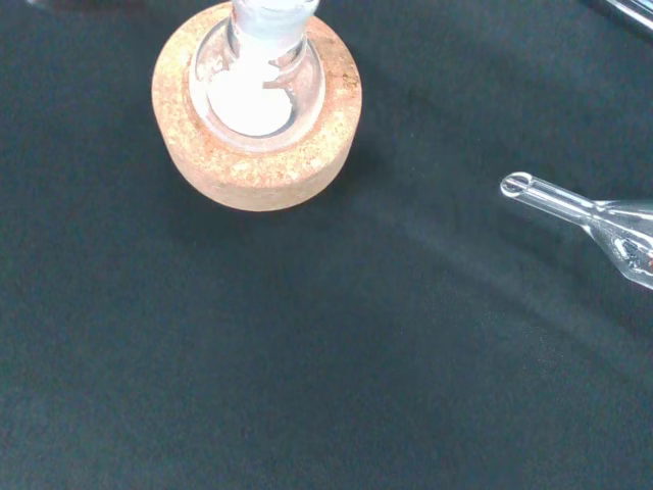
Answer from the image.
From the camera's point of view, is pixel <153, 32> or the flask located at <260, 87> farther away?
Pixel <153, 32>.
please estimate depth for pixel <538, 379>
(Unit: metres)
0.249 metres.
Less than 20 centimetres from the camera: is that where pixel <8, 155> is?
No.
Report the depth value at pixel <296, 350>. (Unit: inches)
9.5 inches.
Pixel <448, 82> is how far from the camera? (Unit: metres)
0.280 metres.
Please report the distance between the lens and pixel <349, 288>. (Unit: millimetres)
250 millimetres.
